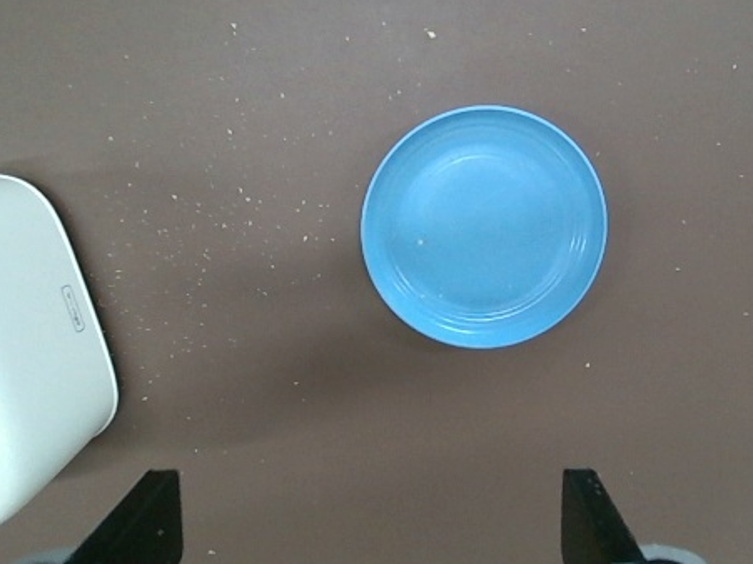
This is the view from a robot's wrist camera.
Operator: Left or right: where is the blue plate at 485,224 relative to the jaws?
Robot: right
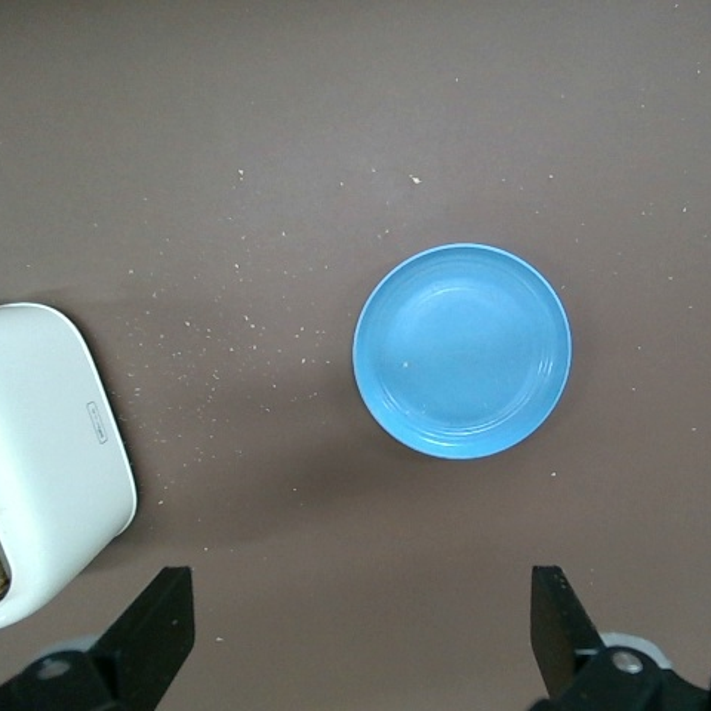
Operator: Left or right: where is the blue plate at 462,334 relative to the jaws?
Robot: right
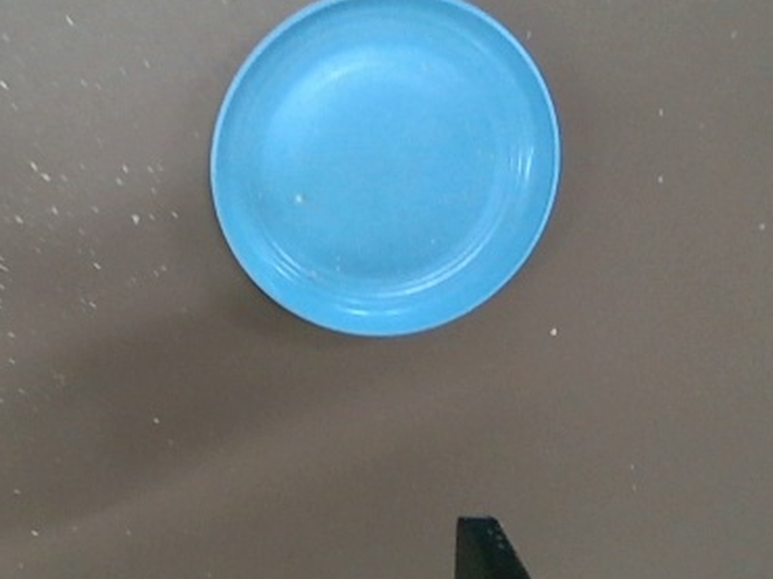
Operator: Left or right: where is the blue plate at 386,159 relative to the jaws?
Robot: right
